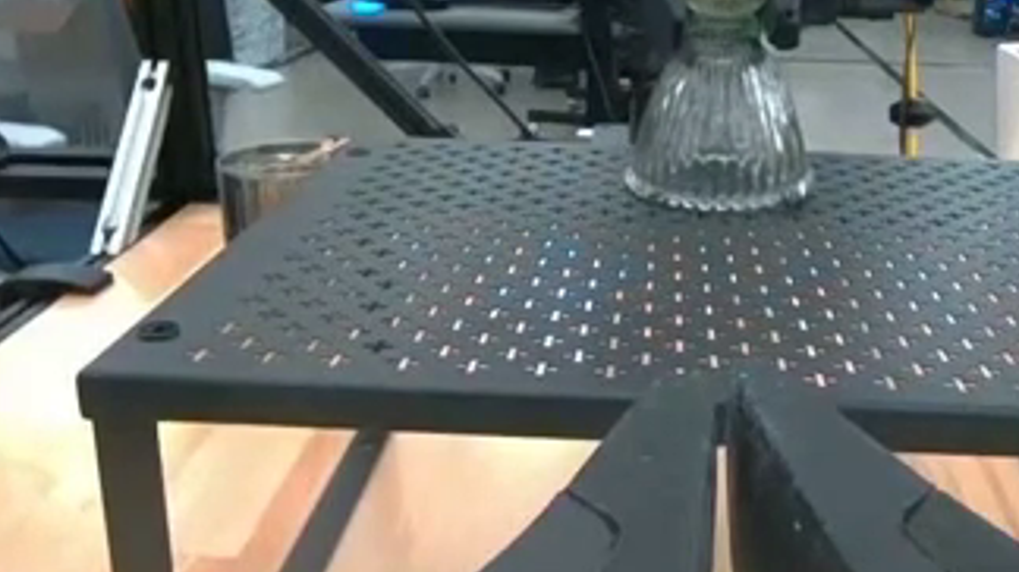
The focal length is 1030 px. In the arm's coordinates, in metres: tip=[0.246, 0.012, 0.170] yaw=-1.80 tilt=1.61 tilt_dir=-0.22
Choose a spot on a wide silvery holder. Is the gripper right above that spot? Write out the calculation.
Wide silvery holder: at (721, 161)
Going straight down, the gripper lands: below the image
Gap right in the image: about 0.021 m
Gap up in the image: about 0.239 m
Image right, in the arm's axes = (cos(yaw), sin(yaw)) = (cos(-1.80), sin(-1.80)) = (-0.227, -0.974)
Image up, in the arm's axes = (-sin(yaw), cos(yaw)) = (0.974, -0.227)
Move = gap right * image right + gap up * image up = 0.021 * (-0.227, -0.974) + 0.239 * (0.974, -0.227) = (0.228, -0.075) m
Goal = tip + move = (0.246, 0.012) + (0.228, -0.075) = (0.474, -0.063) m
Length of the move = sqrt(0.228^2 + (-0.075)^2) = 0.240 m
Lined up (within 0.02 m)? 0.240 >= 0.02, so no
